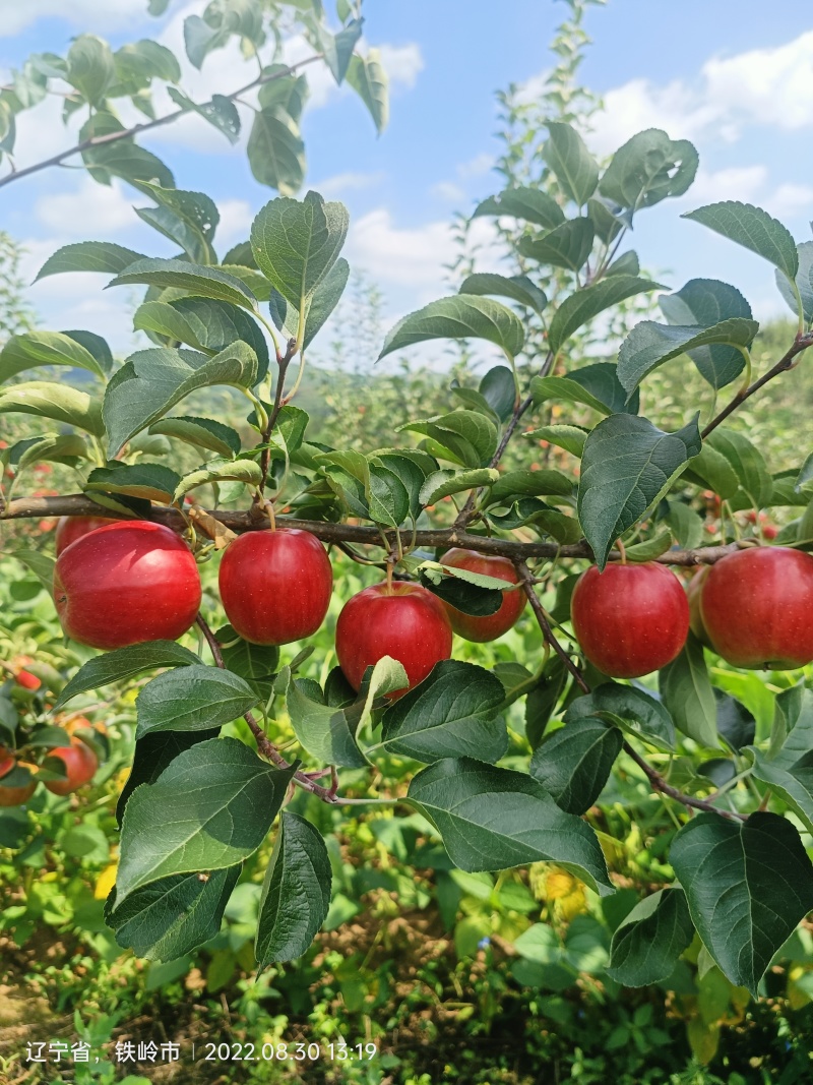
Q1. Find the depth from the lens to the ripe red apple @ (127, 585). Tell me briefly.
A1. Close to 42.0 cm.

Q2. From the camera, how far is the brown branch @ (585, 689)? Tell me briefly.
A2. Close to 48.8 cm.

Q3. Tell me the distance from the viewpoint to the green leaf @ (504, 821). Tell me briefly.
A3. 37.0 cm from the camera.

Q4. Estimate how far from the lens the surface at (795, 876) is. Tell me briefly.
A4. Somewhere near 39.5 cm.

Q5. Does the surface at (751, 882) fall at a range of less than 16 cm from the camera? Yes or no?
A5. No.

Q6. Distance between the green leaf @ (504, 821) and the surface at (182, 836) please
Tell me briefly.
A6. Straight line: 12.0 cm.

